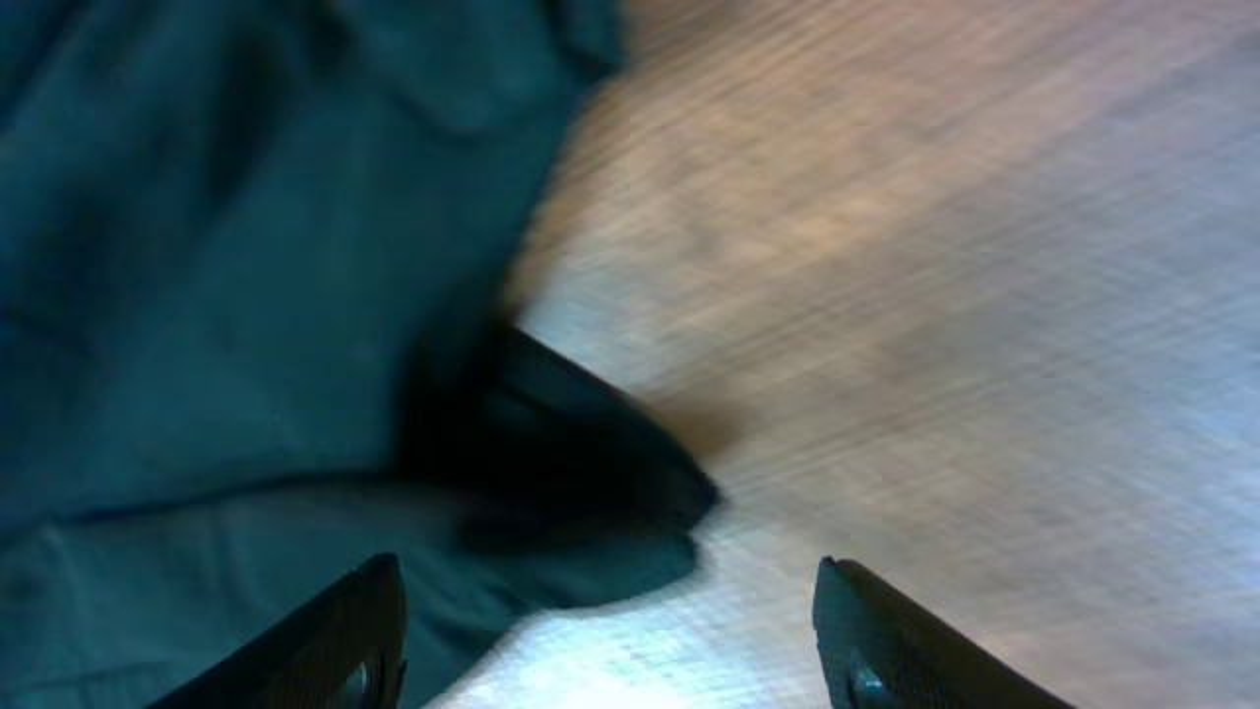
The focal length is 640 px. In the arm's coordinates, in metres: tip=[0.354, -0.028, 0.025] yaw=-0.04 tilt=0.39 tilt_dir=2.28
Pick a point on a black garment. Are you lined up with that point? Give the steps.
Black garment: pixel (282, 416)
Where the gripper would land: (669, 503)
Gap right in the picture ≈ -0.090 m
Gap up in the picture ≈ 0.012 m
Picture right, in the arm's axes = (cos(yaw), sin(yaw)) = (cos(-0.04), sin(-0.04)) = (0.999, -0.040)
Picture up, in the arm's axes = (-sin(yaw), cos(yaw)) = (0.040, 0.999)
Move = gap right · picture right + gap up · picture up = -0.090 · (0.999, -0.040) + 0.012 · (0.040, 0.999) = (-0.089, 0.016) m
New position = tip + move = (0.354, -0.028) + (-0.089, 0.016) = (0.265, -0.012) m
Length of the move = √((-0.089)² + 0.016²) = 0.090 m
Lined up (within 0.02 m)? 0.090 ≥ 0.02, so no
